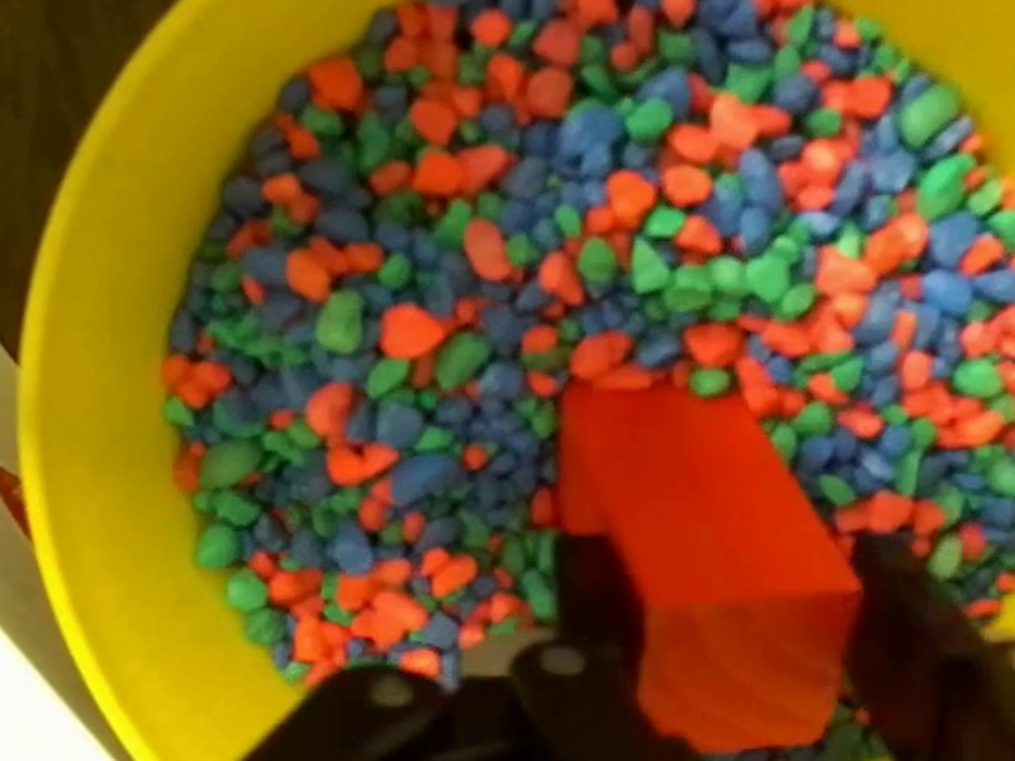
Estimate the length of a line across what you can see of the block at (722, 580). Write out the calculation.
Actual size ≈ 5.9 cm
Edges: (644, 390), (790, 744)
Apparent size = sqrt((790 - 644)^2 + (744 - 390)^2) = 383 px
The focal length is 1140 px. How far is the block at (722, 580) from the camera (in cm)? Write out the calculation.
Depth = focal length * actual size / apparent size = 1140 * 5.9 / 383 = 17.6 cm
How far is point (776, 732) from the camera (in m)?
0.164
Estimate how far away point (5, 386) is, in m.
0.229
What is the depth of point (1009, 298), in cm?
17.6
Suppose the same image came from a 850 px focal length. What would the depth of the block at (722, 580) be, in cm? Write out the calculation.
Depth = focal length * actual size / apparent size = 850 * 5.9 / 383 = 13.1 cm
